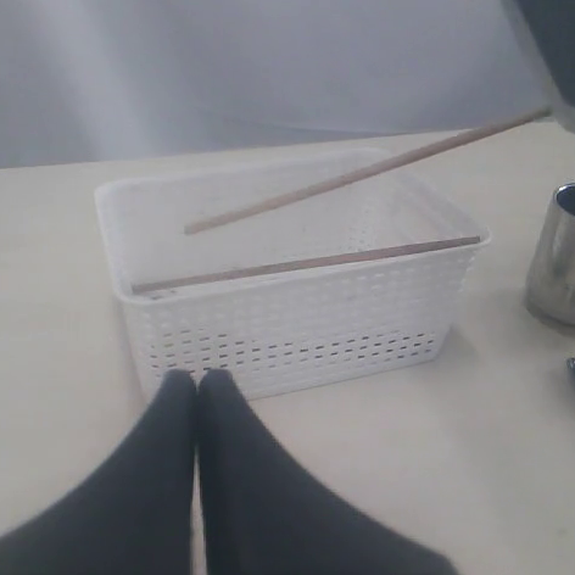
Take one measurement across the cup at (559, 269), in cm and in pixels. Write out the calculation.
True size ≈ 9.1 cm
Edges: (559, 188), (559, 322)
Size in the image = 322 - 188 = 134 px
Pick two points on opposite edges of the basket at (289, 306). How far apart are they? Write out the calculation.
True size ≈ 20.2 cm
Edges: (119, 299), (480, 248)
Size in the image = sqrt((480 - 119)^2 + (299 - 248)^2) = 365 px
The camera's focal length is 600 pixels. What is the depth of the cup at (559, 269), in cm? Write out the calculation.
Depth = focal length * true size / size in the image = 600 * 9.1 / 134 = 40.7 cm
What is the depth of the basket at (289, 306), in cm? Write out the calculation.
Depth = focal length * true size / size in the image = 600 * 20.2 / 365 = 33.2 cm
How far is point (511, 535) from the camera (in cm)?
29.3
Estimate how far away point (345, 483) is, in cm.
32.1
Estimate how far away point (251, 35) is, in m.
0.782
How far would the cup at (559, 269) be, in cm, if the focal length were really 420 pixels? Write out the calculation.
Depth = focal length * true size / size in the image = 420 * 9.1 / 134 = 28.5 cm
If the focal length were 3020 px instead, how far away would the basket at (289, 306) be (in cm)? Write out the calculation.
Depth = focal length * true size / size in the image = 3020 * 20.2 / 365 = 167.1 cm
